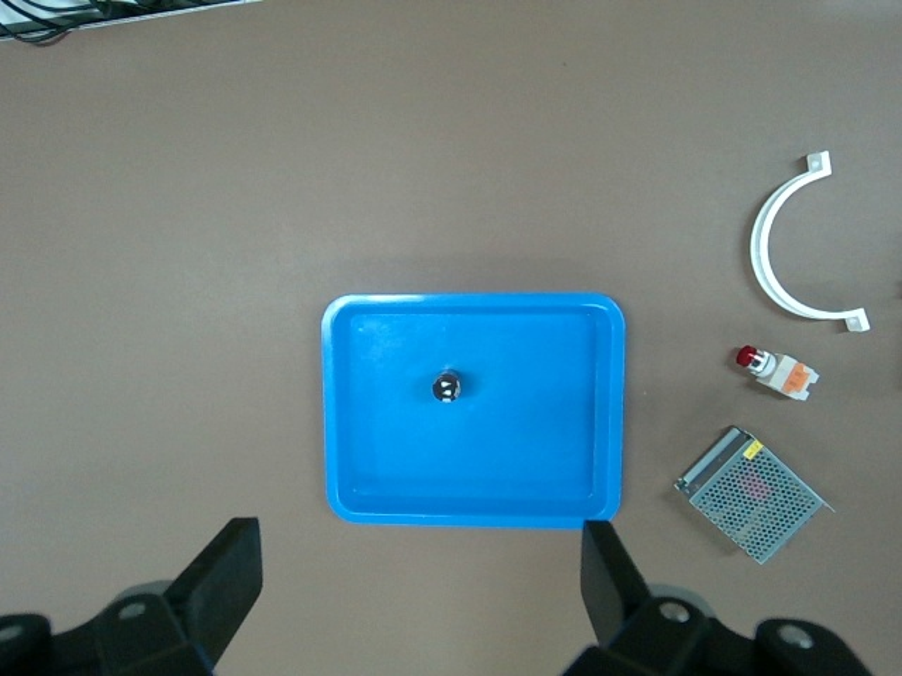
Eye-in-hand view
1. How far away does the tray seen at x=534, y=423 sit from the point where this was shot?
Its depth is about 63.5 centimeters.
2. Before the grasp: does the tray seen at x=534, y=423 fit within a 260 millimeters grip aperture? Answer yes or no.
no
